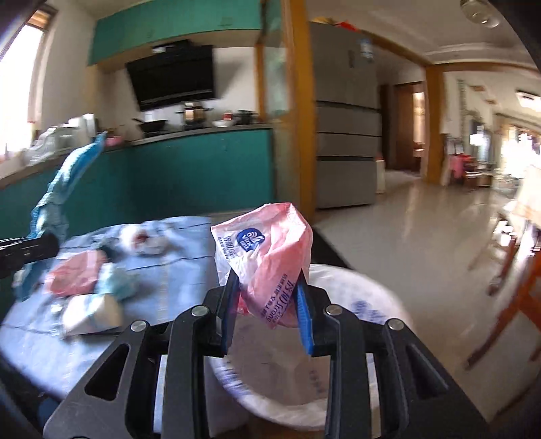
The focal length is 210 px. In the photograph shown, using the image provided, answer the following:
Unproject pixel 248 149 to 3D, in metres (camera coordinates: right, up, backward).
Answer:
(-0.168, 0.592, -1.696)

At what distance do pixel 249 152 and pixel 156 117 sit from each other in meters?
1.161

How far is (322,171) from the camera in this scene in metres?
1.720

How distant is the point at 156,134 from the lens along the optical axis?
163.7 cm

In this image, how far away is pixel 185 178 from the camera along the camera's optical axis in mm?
1670

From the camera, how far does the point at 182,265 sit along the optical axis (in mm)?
366

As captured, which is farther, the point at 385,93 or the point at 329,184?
the point at 385,93

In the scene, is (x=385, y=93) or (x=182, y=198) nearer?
(x=182, y=198)

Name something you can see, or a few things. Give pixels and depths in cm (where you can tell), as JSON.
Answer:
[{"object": "pink wrapper", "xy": [267, 253], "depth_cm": 10.1}, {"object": "white bag", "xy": [372, 304], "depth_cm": 30.3}, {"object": "paper cup", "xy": [91, 314]}]

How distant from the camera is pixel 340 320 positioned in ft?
0.216

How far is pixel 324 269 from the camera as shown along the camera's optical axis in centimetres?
36.5

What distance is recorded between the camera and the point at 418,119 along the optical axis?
3356 mm

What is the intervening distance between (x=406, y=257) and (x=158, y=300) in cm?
141.8

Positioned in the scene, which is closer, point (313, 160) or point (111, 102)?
point (313, 160)

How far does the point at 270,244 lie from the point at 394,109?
5087 millimetres

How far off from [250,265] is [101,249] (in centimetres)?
44.0

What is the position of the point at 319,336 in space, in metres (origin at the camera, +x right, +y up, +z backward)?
(0.018, -0.042, -0.064)

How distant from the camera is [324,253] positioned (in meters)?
1.229
